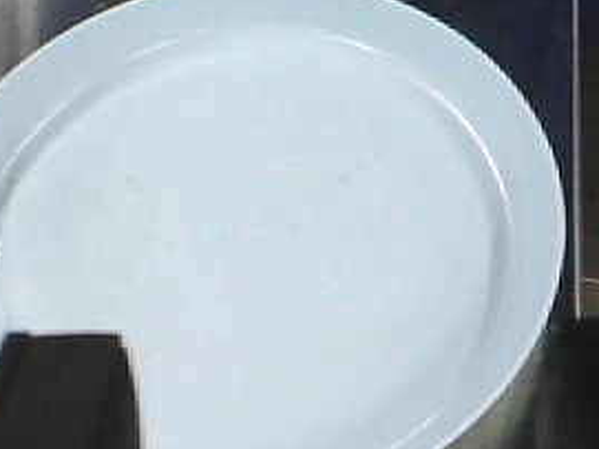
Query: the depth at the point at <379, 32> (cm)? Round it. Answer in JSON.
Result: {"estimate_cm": 36}
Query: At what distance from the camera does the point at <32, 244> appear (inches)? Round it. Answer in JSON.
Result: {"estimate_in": 13}
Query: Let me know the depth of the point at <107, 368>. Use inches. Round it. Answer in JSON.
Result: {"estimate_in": 4}
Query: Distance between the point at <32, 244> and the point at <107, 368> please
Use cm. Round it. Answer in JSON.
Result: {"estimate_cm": 24}
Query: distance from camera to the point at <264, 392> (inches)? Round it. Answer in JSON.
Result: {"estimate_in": 12}
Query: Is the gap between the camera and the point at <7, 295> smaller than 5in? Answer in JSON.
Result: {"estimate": false}
